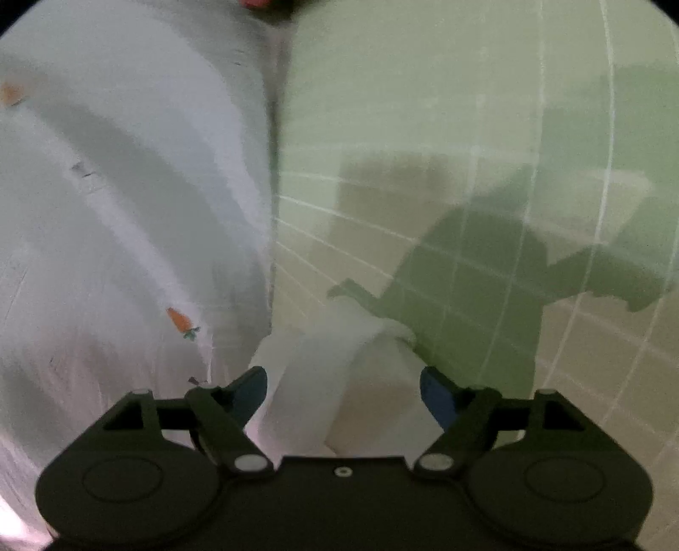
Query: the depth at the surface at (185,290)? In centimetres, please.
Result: 50.5
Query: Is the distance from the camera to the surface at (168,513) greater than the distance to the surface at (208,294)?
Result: No
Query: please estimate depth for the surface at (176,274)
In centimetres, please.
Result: 48.8
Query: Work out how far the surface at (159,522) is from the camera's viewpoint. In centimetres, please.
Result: 3.3
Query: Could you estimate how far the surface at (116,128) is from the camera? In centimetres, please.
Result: 34.2
